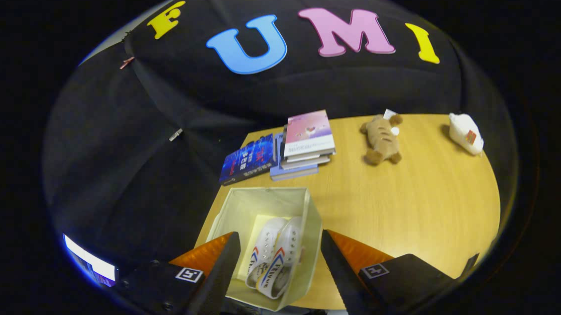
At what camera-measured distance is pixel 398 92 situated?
54.5cm

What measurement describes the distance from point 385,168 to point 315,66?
1.692 ft

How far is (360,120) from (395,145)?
27.4cm

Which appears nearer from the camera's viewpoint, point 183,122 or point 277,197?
point 277,197

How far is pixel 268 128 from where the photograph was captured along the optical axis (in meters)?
0.890

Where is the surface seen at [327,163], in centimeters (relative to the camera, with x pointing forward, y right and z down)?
(54.6, 16.3, 2.1)

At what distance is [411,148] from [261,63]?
69.8cm

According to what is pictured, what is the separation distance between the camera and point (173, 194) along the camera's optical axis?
0.772 meters

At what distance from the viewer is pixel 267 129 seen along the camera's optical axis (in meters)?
0.875

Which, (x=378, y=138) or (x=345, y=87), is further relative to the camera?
(x=345, y=87)

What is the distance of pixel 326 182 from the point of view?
489mm

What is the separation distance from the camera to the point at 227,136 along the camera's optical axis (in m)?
0.982

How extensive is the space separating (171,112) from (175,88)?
0.564ft

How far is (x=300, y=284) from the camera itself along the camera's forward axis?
0.202 m

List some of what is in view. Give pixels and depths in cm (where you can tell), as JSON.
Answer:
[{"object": "counter", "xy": [406, 203], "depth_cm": 32.5}, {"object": "box", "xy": [313, 224]}]

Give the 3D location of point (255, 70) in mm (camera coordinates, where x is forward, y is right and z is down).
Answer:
(615, -110, -438)

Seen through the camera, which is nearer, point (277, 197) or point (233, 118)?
point (277, 197)

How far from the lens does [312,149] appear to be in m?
0.478
